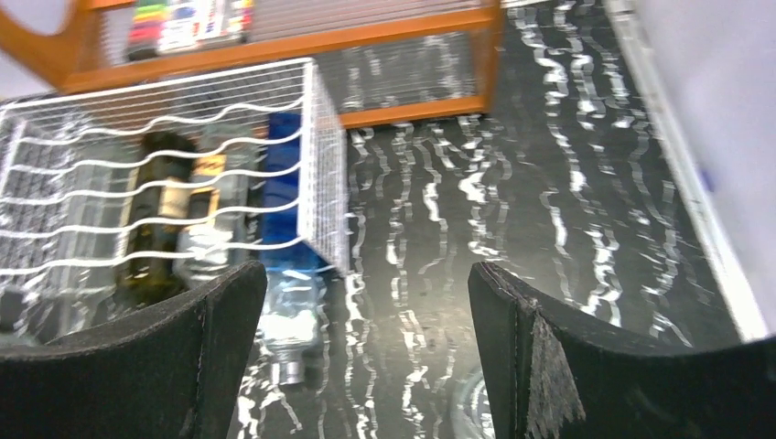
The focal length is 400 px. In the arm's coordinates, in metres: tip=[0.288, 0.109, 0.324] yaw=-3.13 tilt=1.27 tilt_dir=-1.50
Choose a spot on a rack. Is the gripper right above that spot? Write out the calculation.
Rack: at (325, 165)
Going straight down, the gripper lands at: (428, 347)
Gap right in the picture ≈ -0.096 m
Gap up in the picture ≈ 0.182 m
Picture right, in the arm's axes = (cos(yaw), sin(yaw)) = (cos(-3.13), sin(-3.13)) = (-1.000, -0.012)
Picture up, in the arm's axes = (-sin(yaw), cos(yaw)) = (0.012, -1.000)
Move = gap right * picture right + gap up * picture up = -0.096 * (-1.000, -0.012) + 0.182 * (0.012, -1.000) = (0.098, -0.181) m
New position = tip + move = (0.288, 0.109) + (0.098, -0.181) = (0.386, -0.072) m
Distance to move = sqrt(0.098^2 + (-0.181)^2) = 0.206 m
Lined up (within 0.02 m)? 0.206 >= 0.02, so no
